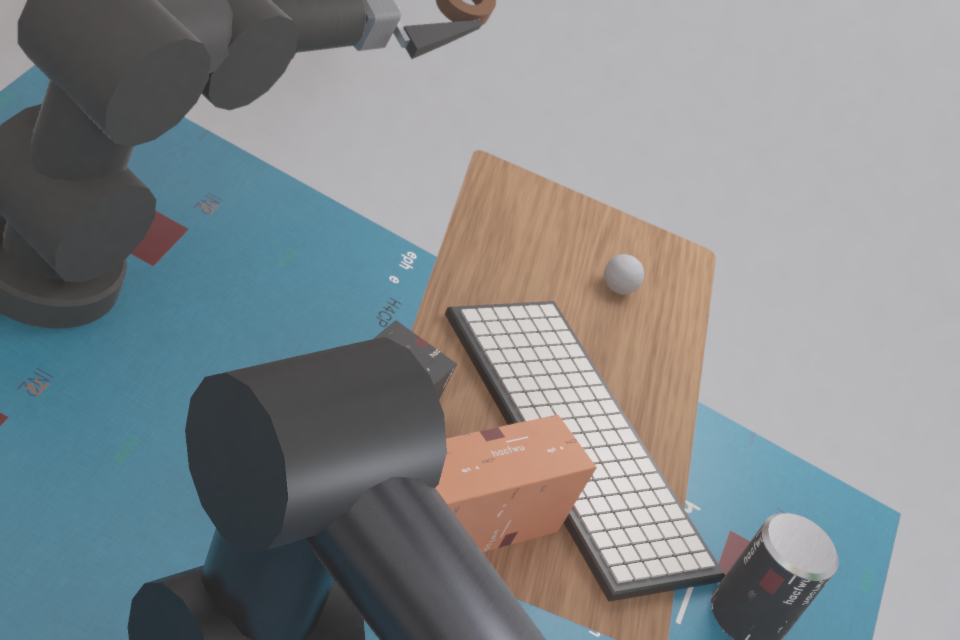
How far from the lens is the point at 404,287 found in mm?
1746

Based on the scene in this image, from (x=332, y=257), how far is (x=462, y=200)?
0.210 m

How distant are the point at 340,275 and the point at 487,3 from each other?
0.323 m

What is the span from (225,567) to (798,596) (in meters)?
0.603

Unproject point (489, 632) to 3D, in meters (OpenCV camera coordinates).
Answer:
(0.006, 0.192, 1.067)

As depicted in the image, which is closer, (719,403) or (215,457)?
(215,457)

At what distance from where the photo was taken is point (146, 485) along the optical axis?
1436mm

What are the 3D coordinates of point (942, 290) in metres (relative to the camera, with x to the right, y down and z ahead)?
(0.902, -0.058, 3.396)

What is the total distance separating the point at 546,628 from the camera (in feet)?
4.873

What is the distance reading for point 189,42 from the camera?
138.4 centimetres

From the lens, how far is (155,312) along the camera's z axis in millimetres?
1588

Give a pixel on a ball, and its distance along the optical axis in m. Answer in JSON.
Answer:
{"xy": [624, 274], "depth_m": 1.842}

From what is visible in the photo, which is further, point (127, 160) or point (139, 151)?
point (139, 151)

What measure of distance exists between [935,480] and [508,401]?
149.8 centimetres

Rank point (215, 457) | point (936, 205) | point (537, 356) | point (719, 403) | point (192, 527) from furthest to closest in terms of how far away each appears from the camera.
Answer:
1. point (936, 205)
2. point (719, 403)
3. point (537, 356)
4. point (192, 527)
5. point (215, 457)

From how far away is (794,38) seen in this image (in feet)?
12.959

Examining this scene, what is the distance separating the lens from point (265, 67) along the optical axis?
5.337ft

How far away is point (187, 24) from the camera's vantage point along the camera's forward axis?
1.469 metres
